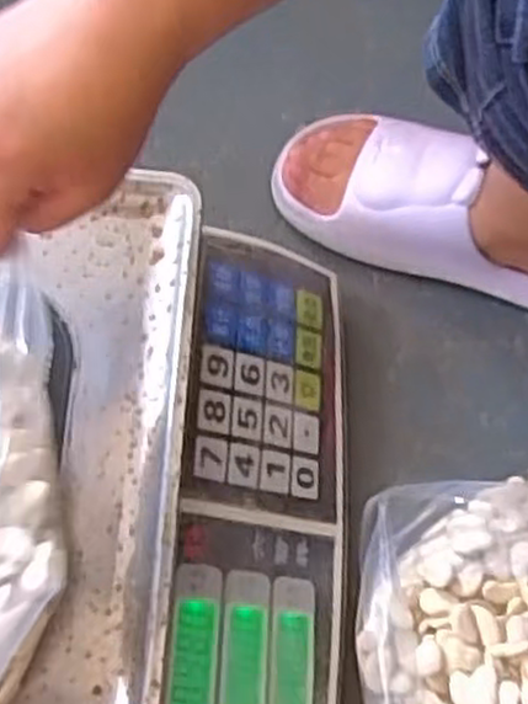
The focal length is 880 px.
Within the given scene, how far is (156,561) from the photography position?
439 millimetres

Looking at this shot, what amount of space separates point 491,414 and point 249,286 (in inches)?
7.41

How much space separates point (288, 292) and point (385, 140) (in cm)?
12.8

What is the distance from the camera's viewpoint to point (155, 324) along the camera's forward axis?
18.69 inches

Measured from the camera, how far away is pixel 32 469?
402 millimetres

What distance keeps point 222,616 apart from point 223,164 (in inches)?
12.26

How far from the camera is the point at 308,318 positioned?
1.856 ft

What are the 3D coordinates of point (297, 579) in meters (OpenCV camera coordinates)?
(0.016, 0.123, 0.524)

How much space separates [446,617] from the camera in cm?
53.0

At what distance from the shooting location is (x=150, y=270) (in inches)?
18.98

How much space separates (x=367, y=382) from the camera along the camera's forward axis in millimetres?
598

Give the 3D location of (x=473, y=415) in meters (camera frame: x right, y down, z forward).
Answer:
(0.133, 0.037, 0.607)

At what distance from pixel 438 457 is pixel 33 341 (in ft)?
0.929

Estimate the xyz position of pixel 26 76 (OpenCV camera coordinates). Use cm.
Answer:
(-7.7, -9.0, 27.1)

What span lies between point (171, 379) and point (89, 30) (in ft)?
0.723

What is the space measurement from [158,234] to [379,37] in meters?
0.300

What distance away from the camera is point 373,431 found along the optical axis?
585 millimetres

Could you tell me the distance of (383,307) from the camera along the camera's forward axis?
0.617m
